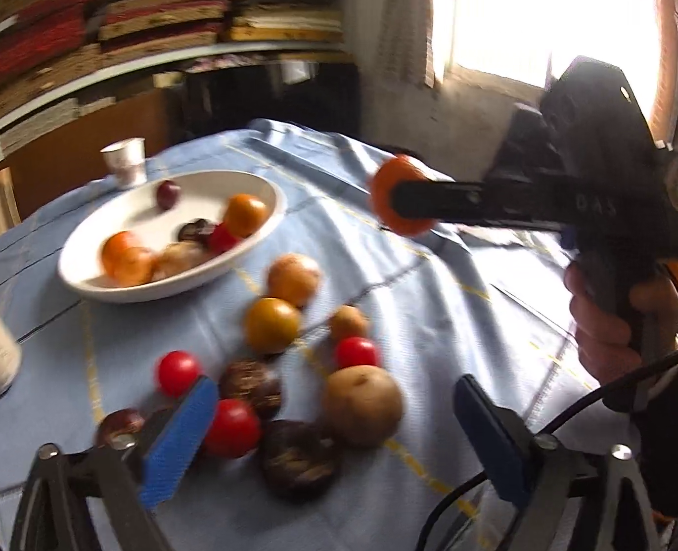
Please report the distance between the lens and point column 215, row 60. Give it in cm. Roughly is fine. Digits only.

109

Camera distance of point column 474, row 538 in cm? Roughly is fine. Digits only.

9

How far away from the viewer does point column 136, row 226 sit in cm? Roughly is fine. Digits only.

32

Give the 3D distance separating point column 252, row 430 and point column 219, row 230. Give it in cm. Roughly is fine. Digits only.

18

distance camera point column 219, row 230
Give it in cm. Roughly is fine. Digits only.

25

